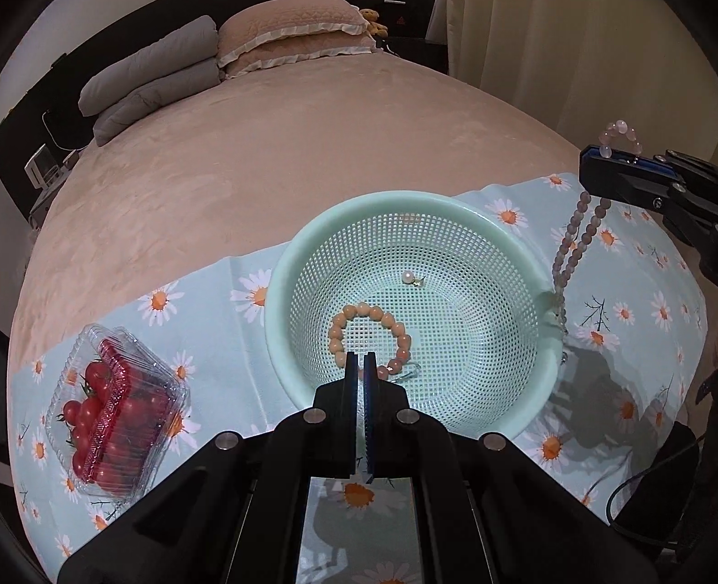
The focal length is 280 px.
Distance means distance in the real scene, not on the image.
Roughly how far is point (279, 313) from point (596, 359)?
0.322m

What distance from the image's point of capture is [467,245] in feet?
0.783

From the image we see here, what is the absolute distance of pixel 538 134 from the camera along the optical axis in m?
0.502

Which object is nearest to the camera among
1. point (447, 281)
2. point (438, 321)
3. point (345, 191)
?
point (438, 321)

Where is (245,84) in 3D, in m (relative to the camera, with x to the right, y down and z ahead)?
(-0.385, -0.705, 0.706)

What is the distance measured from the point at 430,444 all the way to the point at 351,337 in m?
0.176

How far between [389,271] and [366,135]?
0.289 m

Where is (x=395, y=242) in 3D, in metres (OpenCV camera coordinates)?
(0.034, -0.046, 0.260)

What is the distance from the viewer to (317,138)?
42.4cm

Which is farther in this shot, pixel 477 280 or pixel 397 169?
pixel 397 169

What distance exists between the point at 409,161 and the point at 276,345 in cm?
33.9

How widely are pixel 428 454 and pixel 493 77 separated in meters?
1.621

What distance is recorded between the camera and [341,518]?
0.159m

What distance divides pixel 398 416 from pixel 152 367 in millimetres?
240

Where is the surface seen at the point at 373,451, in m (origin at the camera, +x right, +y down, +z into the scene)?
(0.004, 0.045, 0.071)

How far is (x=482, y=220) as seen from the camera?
0.218 meters

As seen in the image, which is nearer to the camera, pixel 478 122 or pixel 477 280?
pixel 477 280

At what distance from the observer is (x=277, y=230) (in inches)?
11.94

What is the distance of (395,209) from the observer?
233 millimetres

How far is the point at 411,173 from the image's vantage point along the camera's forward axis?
0.364 meters

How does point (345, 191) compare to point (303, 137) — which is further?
point (303, 137)

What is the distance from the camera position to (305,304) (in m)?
0.211

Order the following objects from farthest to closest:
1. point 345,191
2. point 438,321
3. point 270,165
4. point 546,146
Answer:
point 546,146 > point 270,165 > point 345,191 > point 438,321
